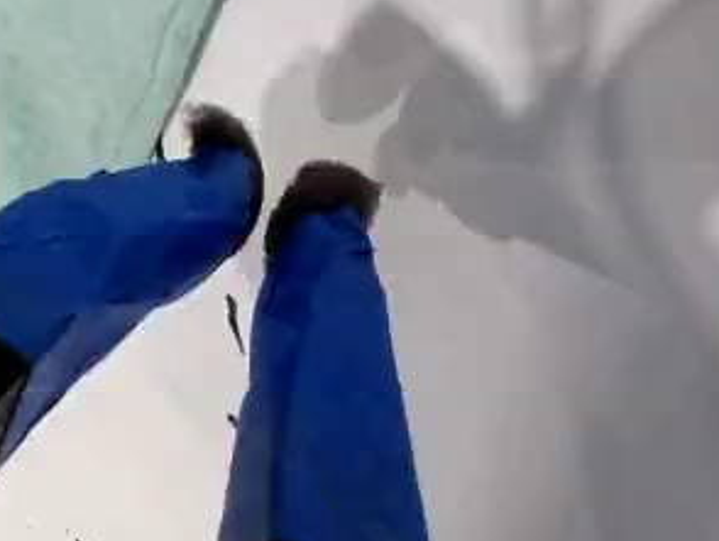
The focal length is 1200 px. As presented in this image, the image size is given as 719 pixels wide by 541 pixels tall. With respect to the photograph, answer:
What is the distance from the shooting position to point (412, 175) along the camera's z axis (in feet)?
0.513

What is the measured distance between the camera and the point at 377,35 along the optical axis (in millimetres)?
151

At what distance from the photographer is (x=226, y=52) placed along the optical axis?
0.548 feet

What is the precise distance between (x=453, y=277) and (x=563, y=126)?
27mm

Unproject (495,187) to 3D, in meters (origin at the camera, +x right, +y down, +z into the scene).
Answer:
(0.017, -0.010, 0.150)

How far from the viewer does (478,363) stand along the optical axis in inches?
6.32

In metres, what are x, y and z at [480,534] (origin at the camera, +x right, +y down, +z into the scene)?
(0.017, 0.037, 0.170)

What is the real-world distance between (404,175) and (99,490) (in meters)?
0.096

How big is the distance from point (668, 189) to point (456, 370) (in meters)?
0.041

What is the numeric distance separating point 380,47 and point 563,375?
1.86 inches

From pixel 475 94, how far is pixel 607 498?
54 mm

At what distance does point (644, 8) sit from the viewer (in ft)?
0.428

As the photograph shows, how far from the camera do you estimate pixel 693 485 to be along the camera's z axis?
0.148m

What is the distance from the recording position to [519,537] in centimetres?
16.6

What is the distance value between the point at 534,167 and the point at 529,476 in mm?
43

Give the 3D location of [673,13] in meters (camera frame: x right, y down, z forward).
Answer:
(0.032, -0.027, 0.129)

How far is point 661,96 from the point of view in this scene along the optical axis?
13.3 cm

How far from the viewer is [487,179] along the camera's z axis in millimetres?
150
